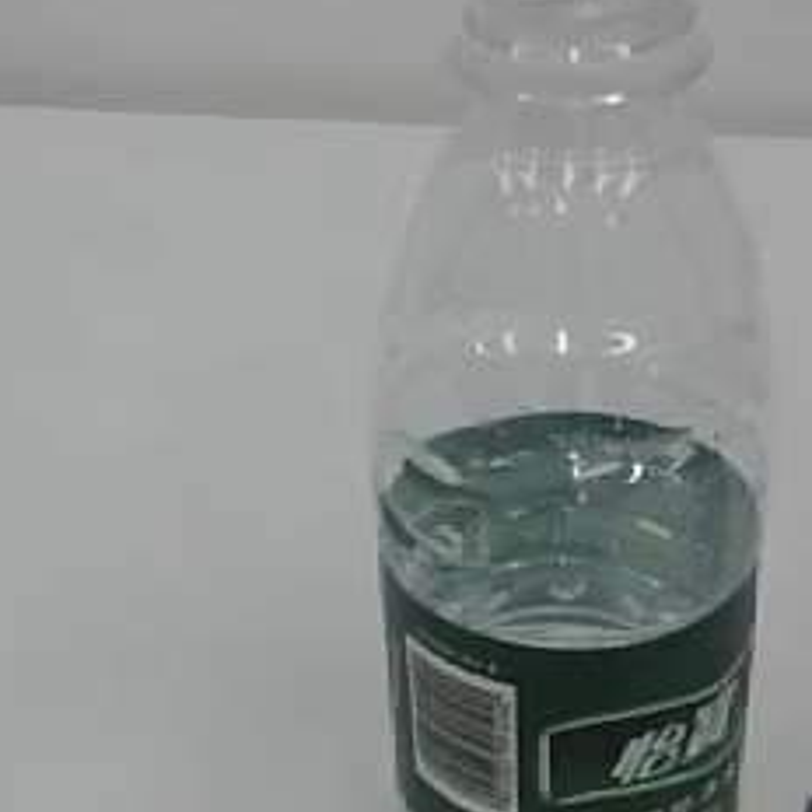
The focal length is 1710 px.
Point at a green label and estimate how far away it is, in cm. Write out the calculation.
Position in the image: (558, 768)
Edges: (395, 730), (742, 734)
Span in the image = √((742 - 395)² + (734 - 730)²) = 347 px
Actual span ≈ 5.4 cm
Depth = focal length · actual span / span in the image = 1710 · 5.4 / 347 = 26.6 cm
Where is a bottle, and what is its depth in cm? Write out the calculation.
Position in the image: (568, 470)
Edges: (376, 432), (761, 432)
Span in the image = 761 - 376 = 385 px
Actual span ≈ 5.5 cm
Depth = focal length · actual span / span in the image = 1710 · 5.5 / 385 = 24.4 cm
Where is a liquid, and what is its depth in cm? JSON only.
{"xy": [537, 530], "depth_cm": 24.0}
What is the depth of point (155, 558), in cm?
39.2
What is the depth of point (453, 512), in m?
0.243
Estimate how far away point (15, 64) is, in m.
0.622
